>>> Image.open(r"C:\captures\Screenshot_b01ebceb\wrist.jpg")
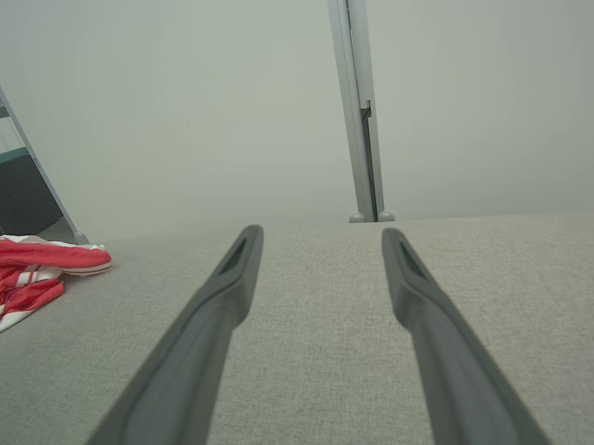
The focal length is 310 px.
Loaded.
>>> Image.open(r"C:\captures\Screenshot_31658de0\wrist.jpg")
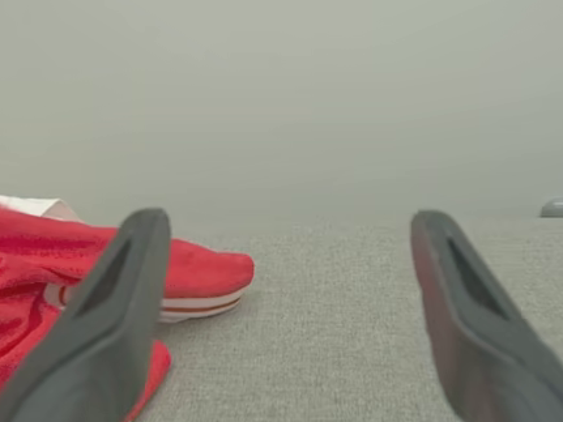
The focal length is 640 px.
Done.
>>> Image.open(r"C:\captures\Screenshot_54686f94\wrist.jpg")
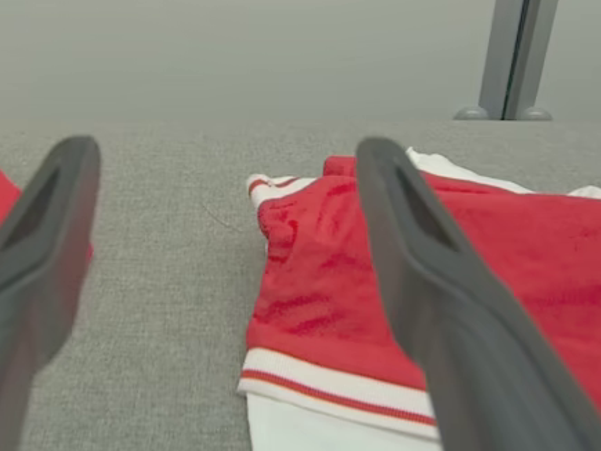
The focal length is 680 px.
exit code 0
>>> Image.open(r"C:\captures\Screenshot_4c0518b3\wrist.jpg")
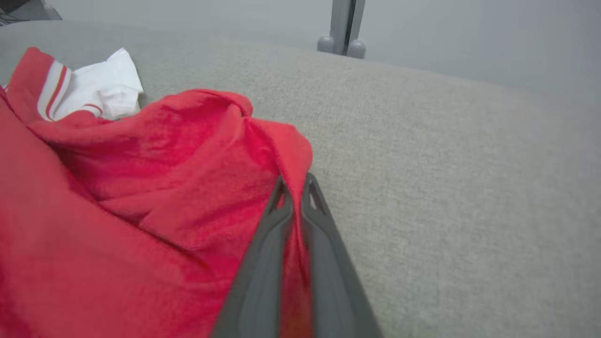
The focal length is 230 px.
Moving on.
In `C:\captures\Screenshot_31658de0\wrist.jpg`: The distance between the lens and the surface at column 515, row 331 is three inches.
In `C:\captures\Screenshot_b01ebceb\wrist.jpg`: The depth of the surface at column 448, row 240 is thirteen inches.
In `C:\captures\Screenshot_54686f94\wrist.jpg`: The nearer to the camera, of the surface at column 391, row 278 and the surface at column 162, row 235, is the surface at column 391, row 278.
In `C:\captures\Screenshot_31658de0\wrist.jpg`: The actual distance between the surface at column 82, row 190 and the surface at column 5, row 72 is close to six inches.
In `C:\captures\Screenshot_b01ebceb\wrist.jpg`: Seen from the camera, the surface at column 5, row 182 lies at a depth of seventy inches.
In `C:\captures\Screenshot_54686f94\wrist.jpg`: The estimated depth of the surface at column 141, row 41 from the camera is twenty-seven inches.
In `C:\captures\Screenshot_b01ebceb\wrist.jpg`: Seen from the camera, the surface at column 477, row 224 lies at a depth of fourteen inches.
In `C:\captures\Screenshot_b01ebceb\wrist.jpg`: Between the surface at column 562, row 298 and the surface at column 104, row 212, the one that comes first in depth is the surface at column 562, row 298.
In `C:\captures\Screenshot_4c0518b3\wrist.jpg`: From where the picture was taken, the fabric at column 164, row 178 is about six inches away.
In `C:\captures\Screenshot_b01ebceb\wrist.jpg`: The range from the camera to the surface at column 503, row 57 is nineteen inches.
